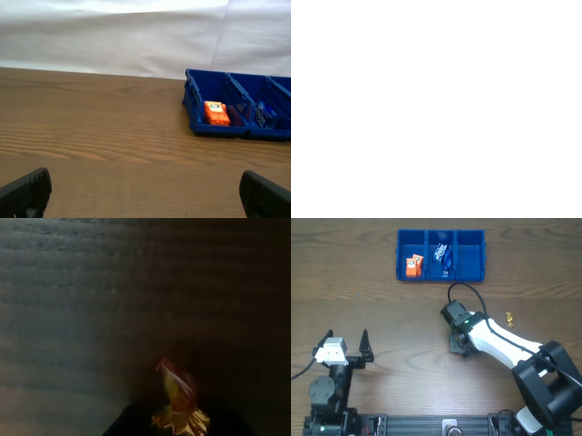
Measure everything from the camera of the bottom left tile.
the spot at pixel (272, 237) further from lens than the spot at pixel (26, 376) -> No
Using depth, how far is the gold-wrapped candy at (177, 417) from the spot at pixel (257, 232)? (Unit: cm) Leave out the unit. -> 5.0
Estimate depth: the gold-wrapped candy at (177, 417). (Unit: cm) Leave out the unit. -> 8.6
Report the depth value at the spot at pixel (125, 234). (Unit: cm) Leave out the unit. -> 8.0
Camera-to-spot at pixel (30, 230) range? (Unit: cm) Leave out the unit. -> 8.2
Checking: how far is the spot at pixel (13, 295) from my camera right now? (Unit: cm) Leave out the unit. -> 8.9
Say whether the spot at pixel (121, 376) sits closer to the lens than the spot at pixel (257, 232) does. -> No
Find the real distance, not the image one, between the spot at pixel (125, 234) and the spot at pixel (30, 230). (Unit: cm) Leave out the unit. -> 2.3
